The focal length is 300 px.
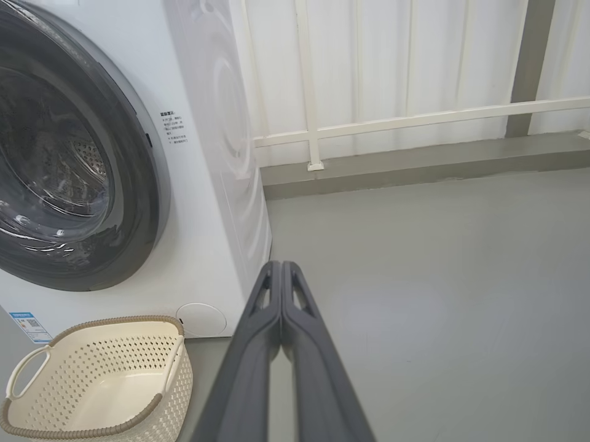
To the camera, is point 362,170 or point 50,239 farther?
point 362,170

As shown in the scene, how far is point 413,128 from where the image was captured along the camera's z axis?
1341mm

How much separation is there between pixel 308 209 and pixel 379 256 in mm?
388

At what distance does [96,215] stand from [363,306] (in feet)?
1.92

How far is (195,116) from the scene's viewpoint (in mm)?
416

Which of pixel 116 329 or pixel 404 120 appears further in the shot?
pixel 404 120

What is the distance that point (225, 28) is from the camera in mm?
589

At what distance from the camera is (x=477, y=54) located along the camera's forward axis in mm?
1146

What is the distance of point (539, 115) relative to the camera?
1.31 meters

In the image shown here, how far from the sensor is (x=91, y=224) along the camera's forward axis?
51.3 centimetres

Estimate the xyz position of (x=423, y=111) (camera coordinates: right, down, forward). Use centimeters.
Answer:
(51.3, -44.2, 124.3)

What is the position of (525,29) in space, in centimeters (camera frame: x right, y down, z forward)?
(82.3, -68.5, 109.0)

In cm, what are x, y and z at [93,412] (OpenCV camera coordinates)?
(-38.4, 36.9, 53.2)

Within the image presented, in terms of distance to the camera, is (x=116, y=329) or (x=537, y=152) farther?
(x=537, y=152)

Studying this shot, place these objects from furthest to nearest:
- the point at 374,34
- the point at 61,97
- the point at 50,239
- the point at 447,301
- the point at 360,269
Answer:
the point at 374,34 > the point at 360,269 > the point at 447,301 > the point at 50,239 > the point at 61,97

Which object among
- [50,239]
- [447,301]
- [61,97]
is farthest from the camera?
[447,301]

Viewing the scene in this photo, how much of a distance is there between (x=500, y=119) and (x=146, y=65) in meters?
1.45

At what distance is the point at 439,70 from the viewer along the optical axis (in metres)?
1.17

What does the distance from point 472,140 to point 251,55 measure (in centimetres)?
100.6

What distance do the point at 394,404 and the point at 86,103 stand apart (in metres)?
0.65

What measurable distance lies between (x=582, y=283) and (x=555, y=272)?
0.169 feet

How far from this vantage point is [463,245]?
0.85 meters

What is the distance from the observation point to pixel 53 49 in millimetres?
330
